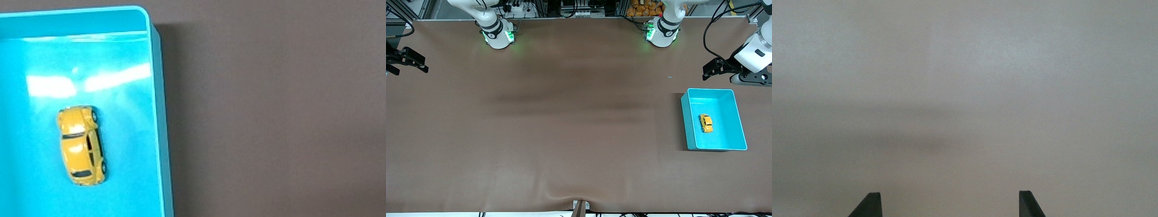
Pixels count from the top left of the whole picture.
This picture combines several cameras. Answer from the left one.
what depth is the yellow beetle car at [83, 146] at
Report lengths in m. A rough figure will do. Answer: Somewhere near 0.55 metres.
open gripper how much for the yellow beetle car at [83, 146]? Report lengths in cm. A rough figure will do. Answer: 5 centimetres wide.
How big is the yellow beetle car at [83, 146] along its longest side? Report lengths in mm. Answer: I'd put the yellow beetle car at [83, 146] at 103 millimetres.
